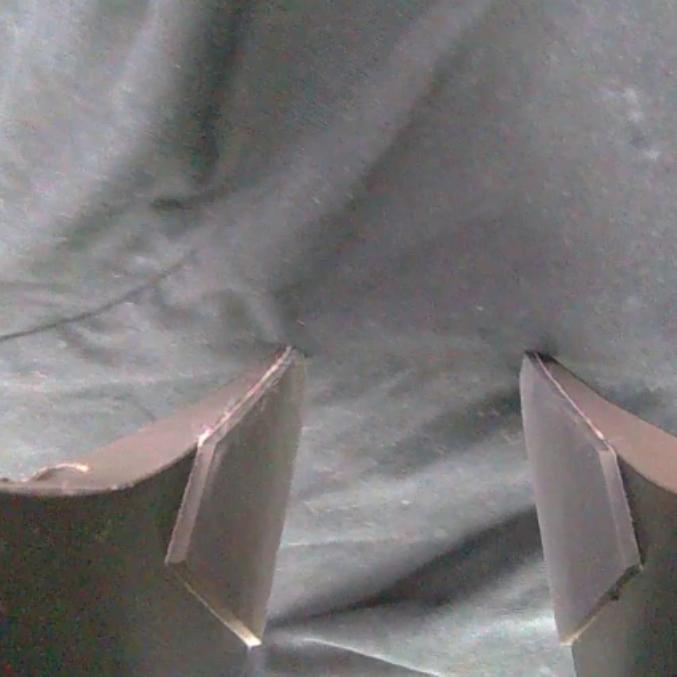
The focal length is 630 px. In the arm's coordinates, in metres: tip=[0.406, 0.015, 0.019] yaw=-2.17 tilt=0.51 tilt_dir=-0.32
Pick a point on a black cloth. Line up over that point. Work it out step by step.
Black cloth: at (410, 147)
Where the gripper would land: (412, 361)
Gap right in the image ≈ 0.000 m
Gap up in the image ≈ 0.052 m
Image right, in the arm's axes = (cos(yaw), sin(yaw)) = (cos(-2.17), sin(-2.17)) = (-0.564, -0.826)
Image up, in the arm's axes = (-sin(yaw), cos(yaw)) = (0.826, -0.564)
Move = gap right × image right + gap up × image up = 0.000 × (-0.564, -0.826) + 0.052 × (0.826, -0.564) = (0.043, -0.029) m
Target = tip + move = (0.406, 0.015) + (0.043, -0.029) = (0.449, -0.014) m
Distance to move = √(0.043² + (-0.029)²) = 0.052 m
Already lined up (within 0.02 m)? 0.052 ≥ 0.02, so no
